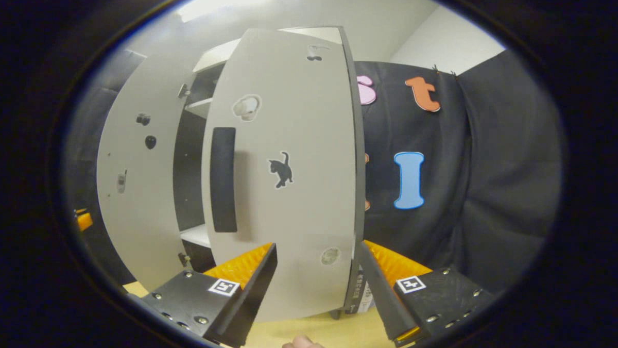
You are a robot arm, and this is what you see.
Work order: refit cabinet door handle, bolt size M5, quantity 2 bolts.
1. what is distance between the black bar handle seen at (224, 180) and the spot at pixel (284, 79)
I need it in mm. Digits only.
218
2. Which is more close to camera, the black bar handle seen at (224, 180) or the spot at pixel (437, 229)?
black bar handle seen at (224, 180)
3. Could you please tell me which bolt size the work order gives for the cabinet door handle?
M5
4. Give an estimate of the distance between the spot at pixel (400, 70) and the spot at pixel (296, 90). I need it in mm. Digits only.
895
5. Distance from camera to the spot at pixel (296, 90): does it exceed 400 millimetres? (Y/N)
N.
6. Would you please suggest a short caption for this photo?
Gripper facing a cabinet with a cat sticker
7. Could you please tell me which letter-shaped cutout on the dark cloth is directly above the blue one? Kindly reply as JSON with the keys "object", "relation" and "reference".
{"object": "orange letter t", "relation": "above", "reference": "blue letter I"}
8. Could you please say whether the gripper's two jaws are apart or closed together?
The gripper's two jaws are apart.
